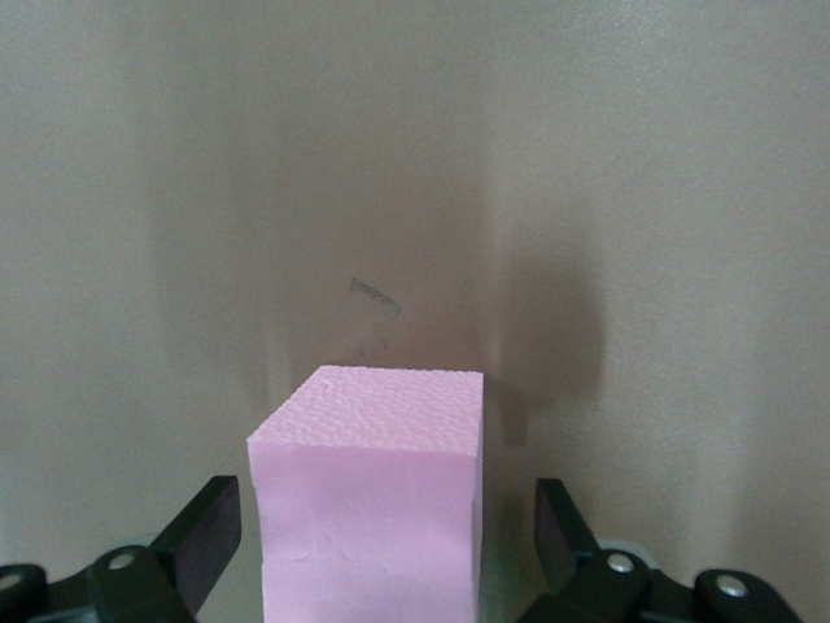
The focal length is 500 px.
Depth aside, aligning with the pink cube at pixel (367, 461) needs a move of 2 mm to the left and 31 mm up.
